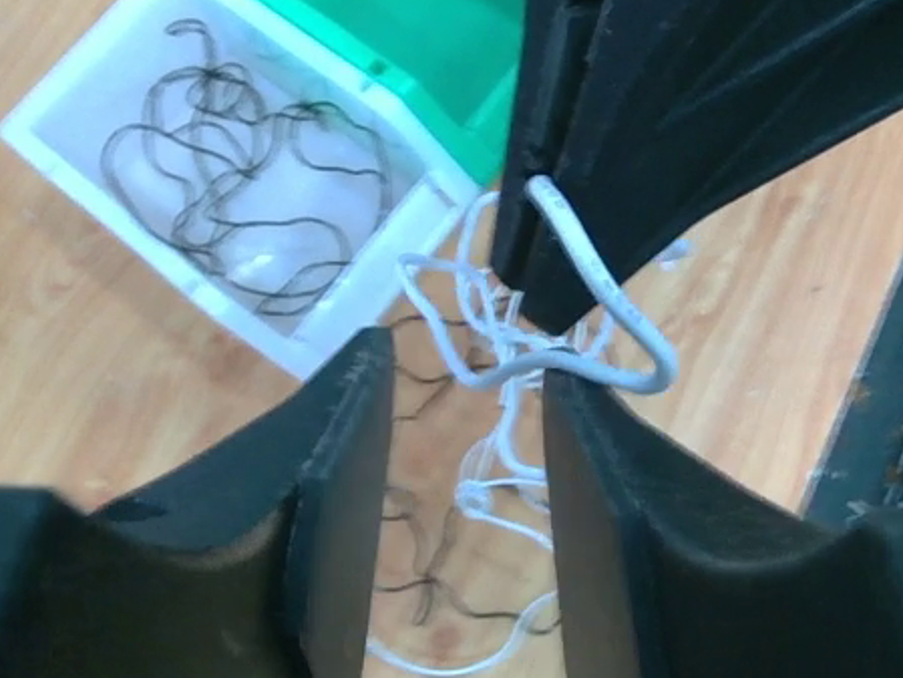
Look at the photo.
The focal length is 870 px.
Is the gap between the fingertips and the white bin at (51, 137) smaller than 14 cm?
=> no
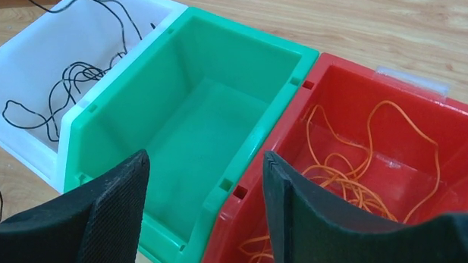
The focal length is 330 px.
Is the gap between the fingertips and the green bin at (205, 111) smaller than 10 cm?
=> no
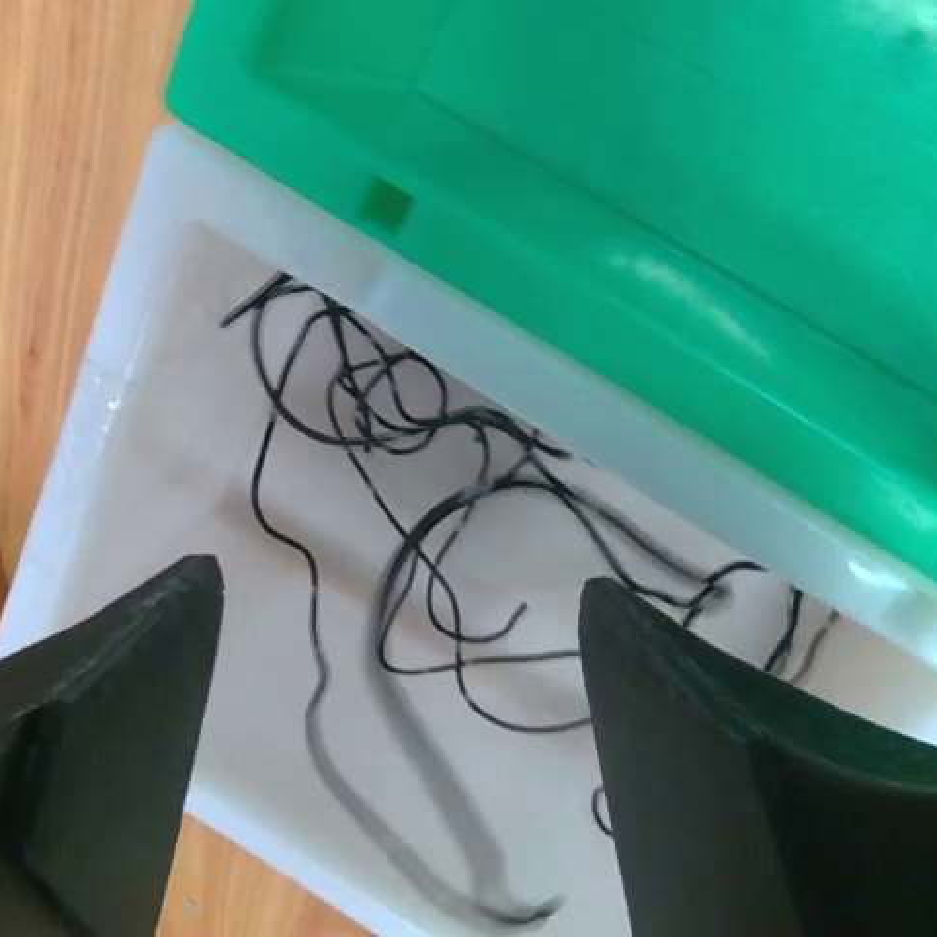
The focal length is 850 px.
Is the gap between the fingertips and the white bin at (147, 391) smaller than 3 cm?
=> no
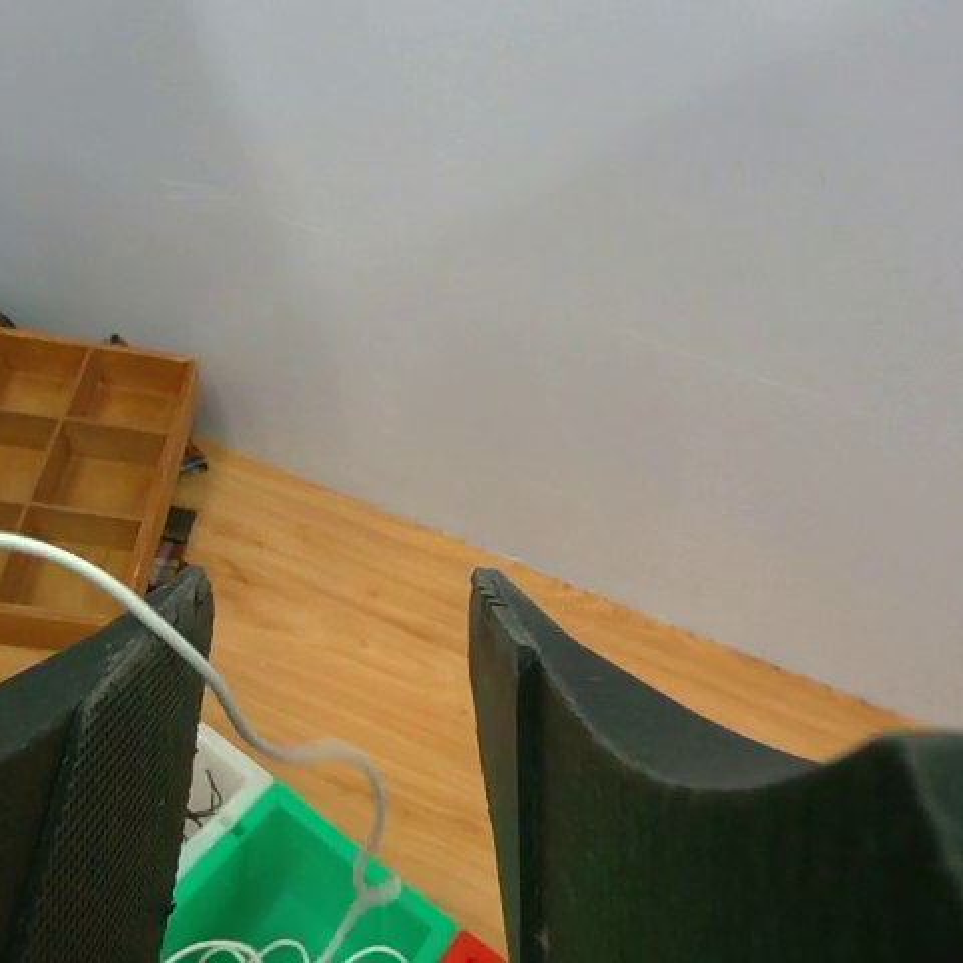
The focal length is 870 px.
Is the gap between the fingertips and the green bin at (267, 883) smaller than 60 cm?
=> yes
